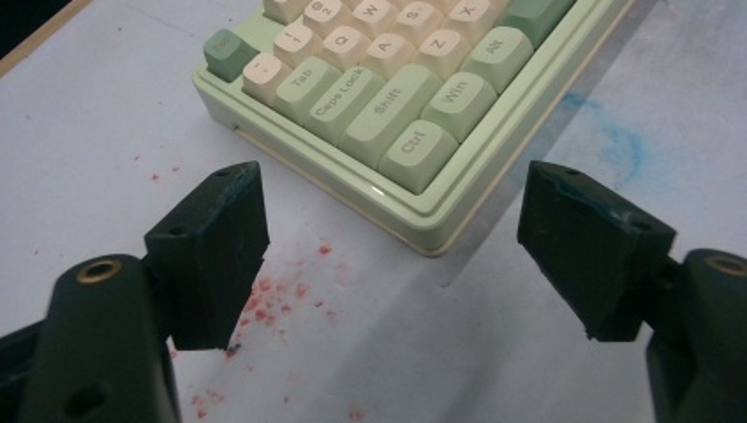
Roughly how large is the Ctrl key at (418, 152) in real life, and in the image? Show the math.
Actual size ≈ 2.2 cm
Endpoints: (398, 180), (438, 127)
Size in the image = √((438 − 398)² + (180 − 127)²) = 66 px
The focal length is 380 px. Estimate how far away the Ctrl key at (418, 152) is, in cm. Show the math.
Distance = focal length × actual size ÷ size in the image = 380 × 2.2 ÷ 66 = 12.7 cm
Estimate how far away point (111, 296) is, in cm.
6.5
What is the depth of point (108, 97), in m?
0.24
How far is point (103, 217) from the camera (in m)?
0.19
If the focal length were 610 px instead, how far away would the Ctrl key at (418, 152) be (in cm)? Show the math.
Distance = focal length × actual size ÷ size in the image = 610 × 2.2 ÷ 66 = 20.3 cm
